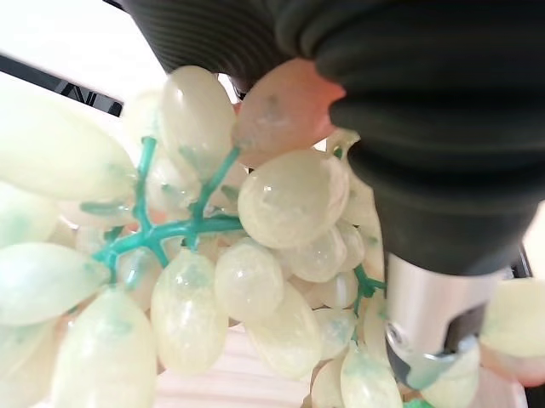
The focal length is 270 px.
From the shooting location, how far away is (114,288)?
8.8 centimetres

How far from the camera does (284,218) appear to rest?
3.14 inches

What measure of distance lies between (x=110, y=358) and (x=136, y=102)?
0.084 m

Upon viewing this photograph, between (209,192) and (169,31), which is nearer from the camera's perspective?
(169,31)

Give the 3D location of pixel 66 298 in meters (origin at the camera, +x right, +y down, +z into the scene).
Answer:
(-0.065, 0.024, 0.081)

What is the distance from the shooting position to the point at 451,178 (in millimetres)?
50

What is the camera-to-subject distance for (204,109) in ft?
0.260

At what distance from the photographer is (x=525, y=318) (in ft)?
0.321

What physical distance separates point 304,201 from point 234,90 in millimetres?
45

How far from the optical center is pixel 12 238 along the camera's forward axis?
0.284 ft

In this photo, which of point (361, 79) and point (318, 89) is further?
point (318, 89)

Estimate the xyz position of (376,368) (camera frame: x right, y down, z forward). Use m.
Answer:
(0.038, 0.058, 0.104)

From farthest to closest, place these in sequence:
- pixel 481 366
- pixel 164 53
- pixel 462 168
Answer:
pixel 481 366 > pixel 164 53 > pixel 462 168

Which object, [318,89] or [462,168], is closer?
[462,168]

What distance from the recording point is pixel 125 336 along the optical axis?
0.080 m

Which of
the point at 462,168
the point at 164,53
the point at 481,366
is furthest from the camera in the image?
the point at 481,366

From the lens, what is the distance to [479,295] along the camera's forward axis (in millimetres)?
63

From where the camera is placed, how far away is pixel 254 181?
0.079m

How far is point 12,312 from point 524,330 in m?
0.169

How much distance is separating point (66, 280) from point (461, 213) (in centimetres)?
10.8

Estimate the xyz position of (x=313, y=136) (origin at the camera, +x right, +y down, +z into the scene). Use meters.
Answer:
(0.011, -0.025, 0.080)

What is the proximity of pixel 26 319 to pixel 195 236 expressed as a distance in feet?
0.170

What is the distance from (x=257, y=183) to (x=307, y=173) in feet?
0.050
